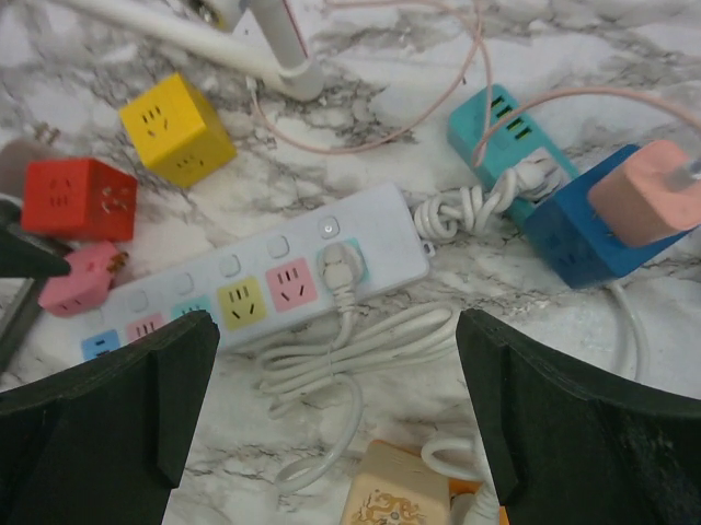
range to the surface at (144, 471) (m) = 0.10
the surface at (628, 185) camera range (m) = 0.20
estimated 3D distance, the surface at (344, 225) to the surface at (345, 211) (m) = 0.01
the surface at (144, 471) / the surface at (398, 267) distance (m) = 0.24
